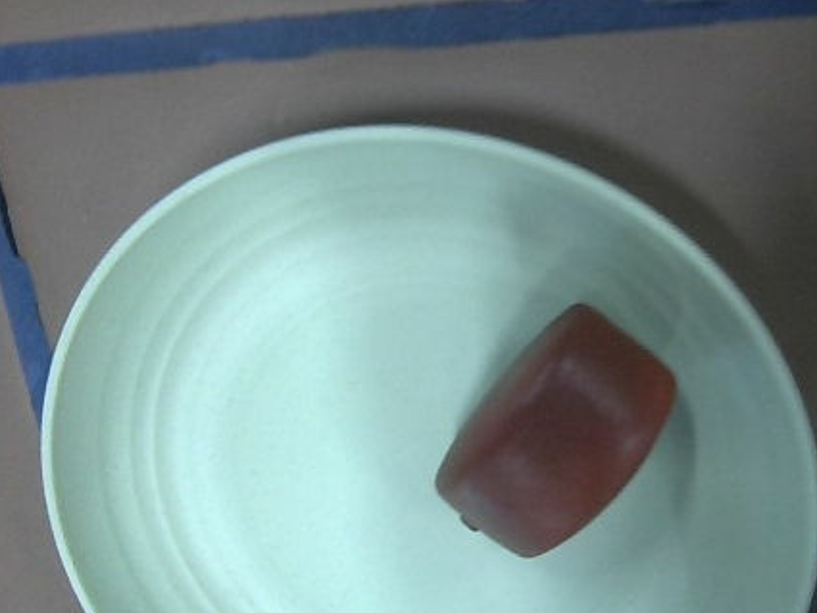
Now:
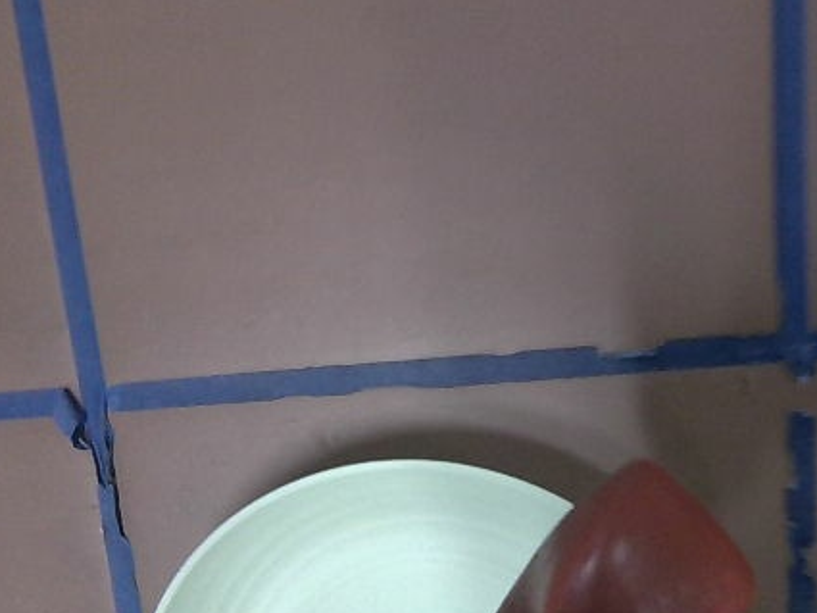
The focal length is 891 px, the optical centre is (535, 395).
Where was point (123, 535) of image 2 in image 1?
[18, 255]
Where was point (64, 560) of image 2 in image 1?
out of view
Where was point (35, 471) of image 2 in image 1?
out of view
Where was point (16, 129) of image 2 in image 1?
out of view
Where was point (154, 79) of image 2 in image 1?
out of view
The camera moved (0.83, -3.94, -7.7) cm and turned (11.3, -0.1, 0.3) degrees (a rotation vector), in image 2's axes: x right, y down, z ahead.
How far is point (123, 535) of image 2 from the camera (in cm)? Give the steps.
Same point in image 1: (18, 255)
Lens distortion: small
With the camera's turn undone = (18, 255) rotated by (-11.3, 0.1, -0.3) degrees = (25, 435)
Disparity in y = 435 - 535 = -100 px
Pixels from centre = 435 - 395 = 40 px
Depth = (focal length * move down - pixels from centre * move ahead) / disparity = (891 * (-3.94) - 40 * (-7.7)) / (-100) = (-3510.54 - (-308)) / (-100) = -3202.54 / (-100) = 32.0 cm
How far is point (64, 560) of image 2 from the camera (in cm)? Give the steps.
Same point in image 1: out of view, so can't triangulate
Estimated depth: about 32.7 cm
